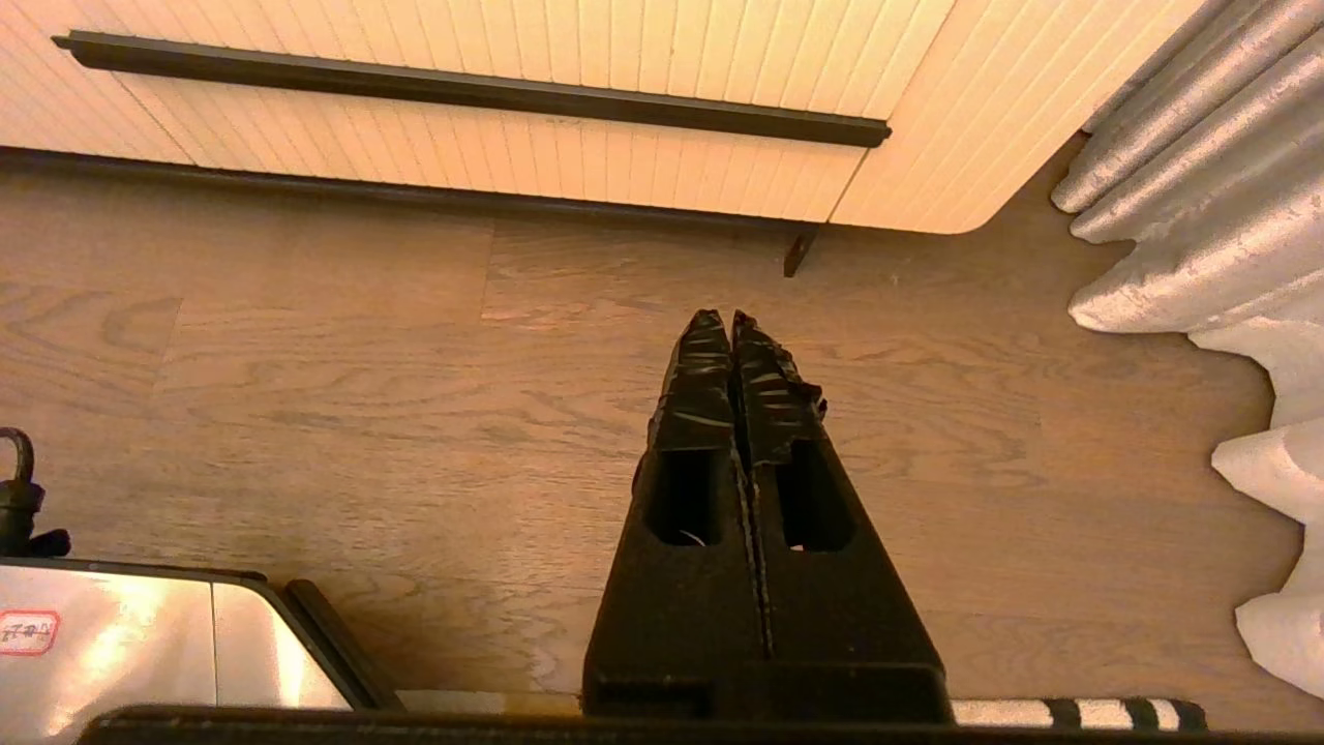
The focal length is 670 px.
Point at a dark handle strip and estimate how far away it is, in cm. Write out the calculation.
Pixel: (103, 50)
Edge pixels: (60, 46), (885, 138)
Apparent span = √((885 − 60)² + (138 − 46)²) = 830 px
True span ≈ 60.4 cm
Depth = focal length × true span ÷ apparent span = 670 × 60.4 ÷ 830 = 48.8 cm
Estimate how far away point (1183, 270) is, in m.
0.661
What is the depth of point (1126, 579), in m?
0.691
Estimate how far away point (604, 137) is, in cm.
55.5
